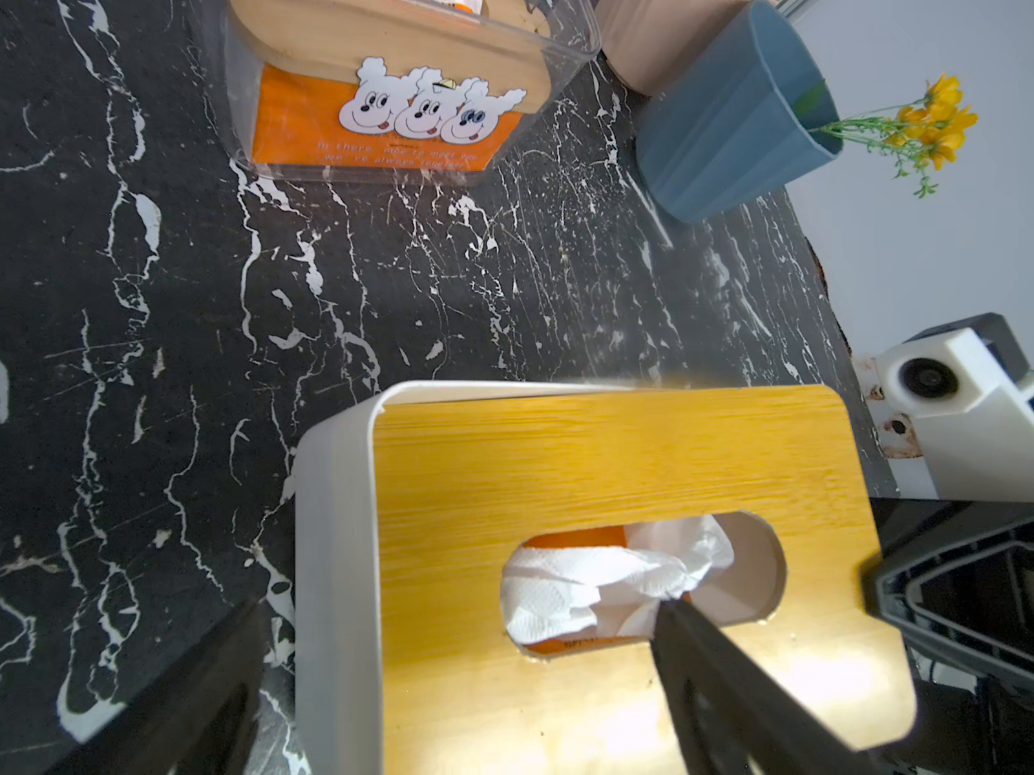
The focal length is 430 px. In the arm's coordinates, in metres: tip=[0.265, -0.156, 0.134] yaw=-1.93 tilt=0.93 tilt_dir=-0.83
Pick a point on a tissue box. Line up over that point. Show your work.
Tissue box: pixel (422, 692)
Where the gripper would land: (407, 604)
Error right in the picture ≈ 0.006 m
Error up in the picture ≈ -0.021 m
Picture right, in the arm's axes = (cos(yaw), sin(yaw)) = (cos(-1.93), sin(-1.93)) = (-0.352, -0.936)
Picture up, in the arm's axes = (-sin(yaw), cos(yaw)) = (0.936, -0.352)
Move = error right * picture right + error up * picture up = 0.006 * (-0.352, -0.936) + (-0.021) * (0.936, -0.352) = (-0.022, 0.002) m
Target = tip + move = (0.265, -0.156) + (-0.022, 0.002) = (0.243, -0.154) m
Length of the move = sqrt((-0.022)^2 + 0.002^2) = 0.022 m
Lined up before moving (within 0.02 m)? 0.022 >= 0.02, so no
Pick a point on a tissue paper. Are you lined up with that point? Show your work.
Tissue paper: pixel (590, 590)
Where the gripper would land: (407, 604)
Error right in the picture ≈ 0.064 m
Error up in the picture ≈ 0.000 m
Picture right, in the arm's axes = (cos(yaw), sin(yaw)) = (cos(-1.93), sin(-1.93)) = (-0.352, -0.936)
Picture up, in the arm's axes = (-sin(yaw), cos(yaw)) = (0.936, -0.352)
Move = error right * picture right + error up * picture up = 0.064 * (-0.352, -0.936) + 0.000 * (0.936, -0.352) = (-0.023, -0.060) m
Target = tip + move = (0.265, -0.156) + (-0.023, -0.060) = (0.242, -0.216) m
Length of the move = sqrt((-0.023)^2 + (-0.060)^2) = 0.064 m
Lined up (within 0.02 m)? 0.064 >= 0.02, so no
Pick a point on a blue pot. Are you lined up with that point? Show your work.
Blue pot: pixel (724, 143)
Where the gripper would land: (407, 604)
Error right in the picture ≈ 0.265 m
Error up in the picture ≈ 0.297 m
Picture right, in the arm's axes = (cos(yaw), sin(yaw)) = (cos(-1.93), sin(-1.93)) = (-0.352, -0.936)
Picture up, in the arm's axes = (-sin(yaw), cos(yaw)) = (0.936, -0.352)
Move = error right * picture right + error up * picture up = 0.265 * (-0.352, -0.936) + 0.297 * (0.936, -0.352) = (0.185, -0.353) m
Target = tip + move = (0.265, -0.156) + (0.185, -0.353) = (0.450, -0.509) m
Length of the move = sqrt(0.185^2 + (-0.353)^2) = 0.399 m
Lined up (within 0.02 m)? 0.399 >= 0.02, so no
